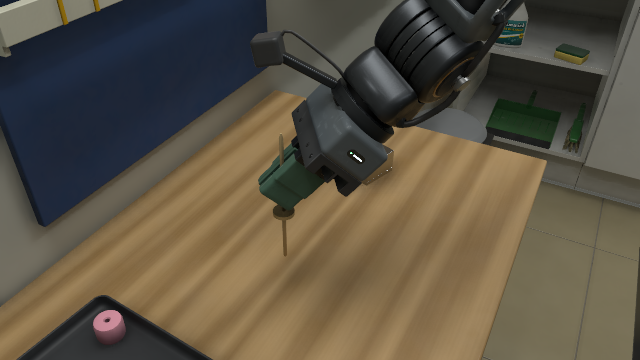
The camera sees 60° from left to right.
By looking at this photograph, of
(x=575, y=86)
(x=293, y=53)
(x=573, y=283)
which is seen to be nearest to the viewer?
(x=293, y=53)

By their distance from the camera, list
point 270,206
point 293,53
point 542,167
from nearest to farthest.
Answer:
point 270,206 → point 542,167 → point 293,53

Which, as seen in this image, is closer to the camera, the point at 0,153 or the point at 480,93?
the point at 0,153

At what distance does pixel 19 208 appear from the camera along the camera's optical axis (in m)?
0.599

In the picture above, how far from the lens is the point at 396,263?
66.8 cm

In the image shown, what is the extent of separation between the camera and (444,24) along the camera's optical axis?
1.450 feet

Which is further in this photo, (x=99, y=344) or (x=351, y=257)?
(x=351, y=257)

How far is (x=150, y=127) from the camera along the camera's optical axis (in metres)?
0.733

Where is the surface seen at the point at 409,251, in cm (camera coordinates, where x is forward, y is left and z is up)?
(68.5, -11.1, -8.8)

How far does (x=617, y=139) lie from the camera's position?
1870 millimetres

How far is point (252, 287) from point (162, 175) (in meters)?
0.262

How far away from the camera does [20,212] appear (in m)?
0.602

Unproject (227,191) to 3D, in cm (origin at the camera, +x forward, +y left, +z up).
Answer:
(77.8, 13.0, -1.6)

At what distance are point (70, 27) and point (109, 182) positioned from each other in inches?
8.29

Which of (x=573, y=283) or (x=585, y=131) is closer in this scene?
(x=573, y=283)

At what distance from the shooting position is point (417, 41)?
443 millimetres

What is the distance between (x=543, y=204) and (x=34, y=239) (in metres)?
1.815

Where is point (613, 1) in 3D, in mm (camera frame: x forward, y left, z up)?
(2130, -1129, 687)

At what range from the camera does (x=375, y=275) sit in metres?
0.652

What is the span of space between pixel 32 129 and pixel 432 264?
46.9cm

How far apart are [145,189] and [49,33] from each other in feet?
0.904

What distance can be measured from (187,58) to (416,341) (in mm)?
476

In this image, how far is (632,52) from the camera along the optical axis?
5.603 feet
